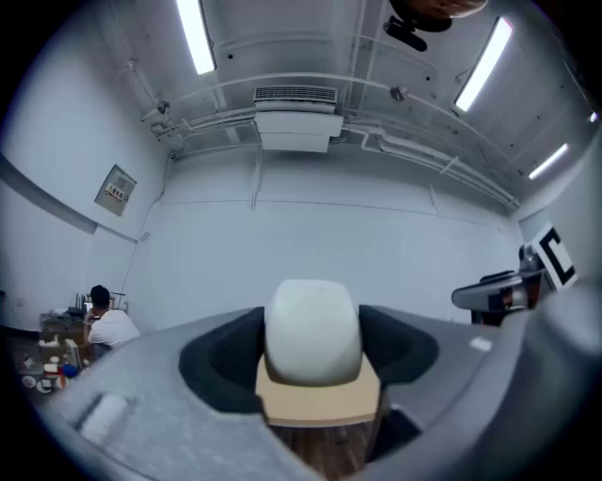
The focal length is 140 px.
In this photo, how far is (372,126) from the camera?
48.22 inches

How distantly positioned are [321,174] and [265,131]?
815 mm

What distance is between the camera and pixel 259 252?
1341 millimetres

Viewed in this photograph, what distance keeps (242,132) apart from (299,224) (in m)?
1.619

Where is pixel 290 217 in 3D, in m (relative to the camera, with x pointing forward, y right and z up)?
(1.460, -0.144, 0.234)

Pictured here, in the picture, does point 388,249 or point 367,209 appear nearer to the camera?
point 388,249

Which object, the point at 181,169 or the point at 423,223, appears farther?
the point at 181,169

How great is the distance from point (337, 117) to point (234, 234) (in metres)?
1.580

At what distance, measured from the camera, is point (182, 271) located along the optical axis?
1248 millimetres

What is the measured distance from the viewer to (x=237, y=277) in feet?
4.135

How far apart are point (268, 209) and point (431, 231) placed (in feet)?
6.630

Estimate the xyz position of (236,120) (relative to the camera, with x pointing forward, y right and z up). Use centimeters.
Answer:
(131.6, -81.2, 144.1)

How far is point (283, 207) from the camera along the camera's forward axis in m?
1.497

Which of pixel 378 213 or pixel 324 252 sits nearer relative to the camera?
pixel 324 252

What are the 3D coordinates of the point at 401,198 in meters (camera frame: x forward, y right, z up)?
(1.588, 1.253, 0.533)

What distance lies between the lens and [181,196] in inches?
60.59

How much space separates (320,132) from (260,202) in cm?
100.9

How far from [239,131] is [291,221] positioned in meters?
1.532

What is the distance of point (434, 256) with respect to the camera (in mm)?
1354

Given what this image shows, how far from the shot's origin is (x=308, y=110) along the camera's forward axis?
1134mm

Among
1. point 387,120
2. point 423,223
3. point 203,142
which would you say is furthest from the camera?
point 203,142

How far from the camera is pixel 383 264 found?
132.4 centimetres

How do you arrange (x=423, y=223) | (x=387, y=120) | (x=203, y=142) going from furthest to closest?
(x=203, y=142) → (x=423, y=223) → (x=387, y=120)
